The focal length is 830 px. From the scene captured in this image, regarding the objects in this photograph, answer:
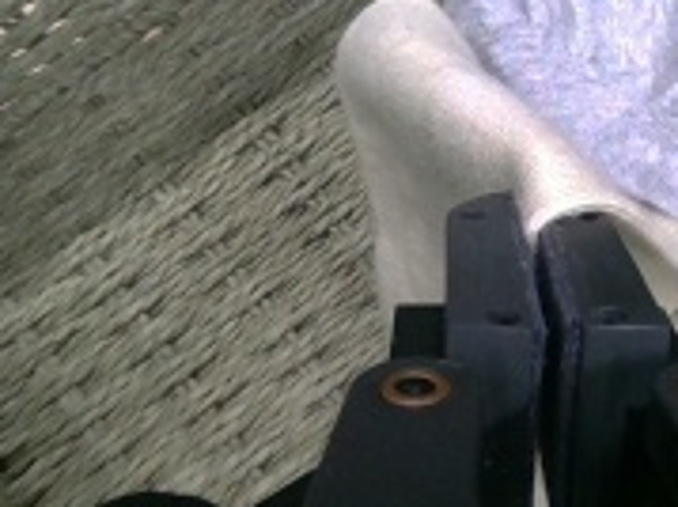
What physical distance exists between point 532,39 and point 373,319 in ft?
0.27

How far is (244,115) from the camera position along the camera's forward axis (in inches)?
8.92

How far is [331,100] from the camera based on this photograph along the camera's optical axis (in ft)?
0.73

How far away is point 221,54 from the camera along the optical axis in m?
0.23

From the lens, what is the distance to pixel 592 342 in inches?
3.18

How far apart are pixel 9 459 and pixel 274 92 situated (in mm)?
117

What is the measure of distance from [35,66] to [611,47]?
14.4 centimetres

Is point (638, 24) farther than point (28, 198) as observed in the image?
No

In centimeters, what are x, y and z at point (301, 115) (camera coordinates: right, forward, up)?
(-0.9, 22.5, 3.7)

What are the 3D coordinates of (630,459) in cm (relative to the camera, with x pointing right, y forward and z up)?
(3.0, 8.2, -2.2)

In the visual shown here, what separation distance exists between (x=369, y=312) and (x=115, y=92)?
0.09 m

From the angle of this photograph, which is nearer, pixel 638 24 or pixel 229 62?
pixel 638 24

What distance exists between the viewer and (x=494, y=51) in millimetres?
196

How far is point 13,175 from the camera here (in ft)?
0.76

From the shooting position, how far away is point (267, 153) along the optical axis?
225mm

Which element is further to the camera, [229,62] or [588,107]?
[229,62]

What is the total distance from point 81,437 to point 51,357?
0.072 feet

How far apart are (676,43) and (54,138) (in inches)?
6.47

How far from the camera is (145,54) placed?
233 millimetres

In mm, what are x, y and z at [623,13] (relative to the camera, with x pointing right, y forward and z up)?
(73, 204, 62)

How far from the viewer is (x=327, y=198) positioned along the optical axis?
0.22m
